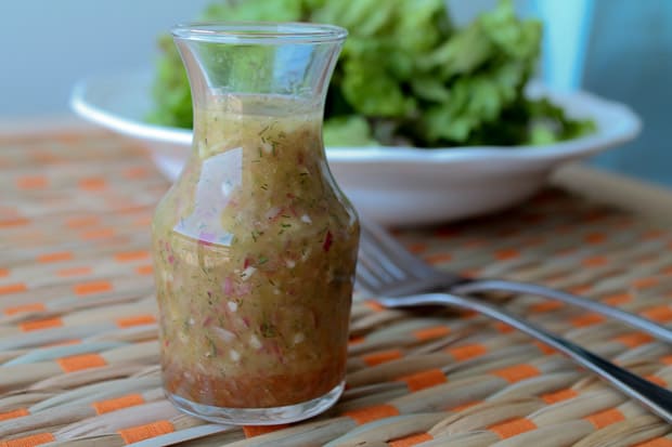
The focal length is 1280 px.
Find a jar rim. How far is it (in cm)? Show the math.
Location: (258, 33)
Edge pixels: (171, 30), (347, 33)
Size in pixels = sqrt((347 - 171)^2 + (33 - 30)^2) = 176 px
Actual size: about 4.9 cm
Distance from the camera = focal length * actual size / size in pixels = 1280 * 4.9 / 176 = 35.6 cm
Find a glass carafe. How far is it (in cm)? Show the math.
Location: (257, 231)
Edge pixels: (250, 422), (260, 26)
Size in pixels = sqrt((260 - 250)^2 + (422 - 26)^2) = 396 px
Actual size: about 11.3 cm
Distance from the camera = focal length * actual size / size in pixels = 1280 * 11.3 / 396 = 36.5 cm
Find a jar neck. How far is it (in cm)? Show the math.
Location: (258, 127)
Edge pixels: (194, 126), (321, 129)
Size in pixels = sqrt((321 - 194)^2 + (129 - 126)^2) = 127 px
Actual size: about 3.6 cm
Distance from the camera = focal length * actual size / size in pixels = 1280 * 3.6 / 127 = 36.3 cm
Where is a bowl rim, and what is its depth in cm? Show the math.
Location: (568, 147)
Edge pixels: (69, 104), (633, 134)
Size in pixels = sqrt((633 - 69)^2 + (134 - 104)^2) = 565 px
Actual size: about 23.7 cm
Distance from the camera = focal length * actual size / size in pixels = 1280 * 23.7 / 565 = 53.7 cm
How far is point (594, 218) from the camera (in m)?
0.62
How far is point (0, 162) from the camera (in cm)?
66.3
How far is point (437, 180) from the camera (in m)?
0.53
